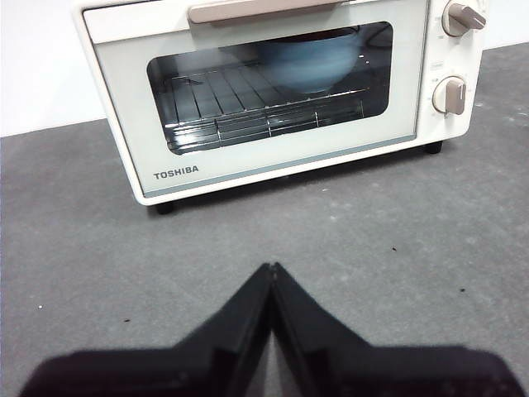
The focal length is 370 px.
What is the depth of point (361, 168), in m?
0.44
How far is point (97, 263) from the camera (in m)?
0.34
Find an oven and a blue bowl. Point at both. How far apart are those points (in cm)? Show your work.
Oven: at (124, 107), depth ≈ 32.4 cm
Blue bowl: at (310, 62), depth ≈ 34.4 cm
Offset in the image plane ≈ 16.8 cm
Depth offset = 34.4 − 32.4 = 2.0 cm
Distance = √(offset in the image plane² + depth offset²) = √(16.8² + 2.0²) = 16.9 cm
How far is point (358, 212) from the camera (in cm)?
36.7
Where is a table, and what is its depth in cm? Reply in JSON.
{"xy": [397, 248], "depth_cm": 31.7}
